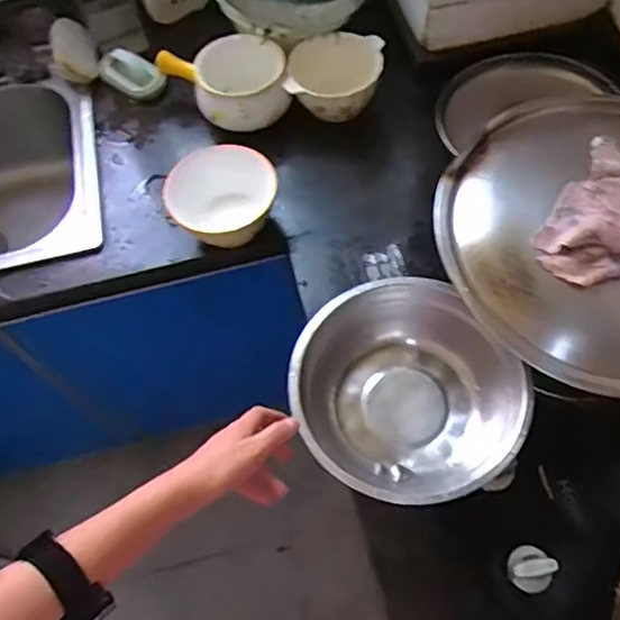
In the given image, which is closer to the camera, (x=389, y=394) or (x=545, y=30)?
(x=389, y=394)

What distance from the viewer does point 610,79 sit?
880 mm

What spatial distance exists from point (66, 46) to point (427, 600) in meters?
0.886

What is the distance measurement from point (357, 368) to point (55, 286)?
379 millimetres

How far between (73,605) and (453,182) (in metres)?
0.471

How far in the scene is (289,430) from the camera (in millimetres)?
562

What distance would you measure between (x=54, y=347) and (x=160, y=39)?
49.9cm

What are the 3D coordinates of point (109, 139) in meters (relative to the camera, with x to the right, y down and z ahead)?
(-0.275, -0.234, 0.876)

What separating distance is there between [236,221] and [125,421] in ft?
2.096

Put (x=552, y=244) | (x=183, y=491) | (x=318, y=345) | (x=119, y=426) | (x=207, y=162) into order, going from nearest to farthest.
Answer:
1. (x=183, y=491)
2. (x=552, y=244)
3. (x=318, y=345)
4. (x=207, y=162)
5. (x=119, y=426)

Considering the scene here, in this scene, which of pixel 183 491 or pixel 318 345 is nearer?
pixel 183 491

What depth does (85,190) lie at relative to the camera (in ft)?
2.722

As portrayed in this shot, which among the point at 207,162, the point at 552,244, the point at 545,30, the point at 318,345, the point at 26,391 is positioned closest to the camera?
the point at 552,244

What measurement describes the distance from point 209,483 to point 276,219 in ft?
1.304

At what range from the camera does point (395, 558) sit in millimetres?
625

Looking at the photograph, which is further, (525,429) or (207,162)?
(207,162)

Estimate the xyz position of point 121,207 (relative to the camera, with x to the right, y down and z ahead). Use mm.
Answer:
(-250, -137, 849)

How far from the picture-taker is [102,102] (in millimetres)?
893

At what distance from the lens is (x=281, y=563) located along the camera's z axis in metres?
1.335

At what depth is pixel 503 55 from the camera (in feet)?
2.860

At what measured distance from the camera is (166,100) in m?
0.909

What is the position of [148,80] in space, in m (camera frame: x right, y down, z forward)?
(-0.223, -0.319, 0.878)

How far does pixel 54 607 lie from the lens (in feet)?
1.356
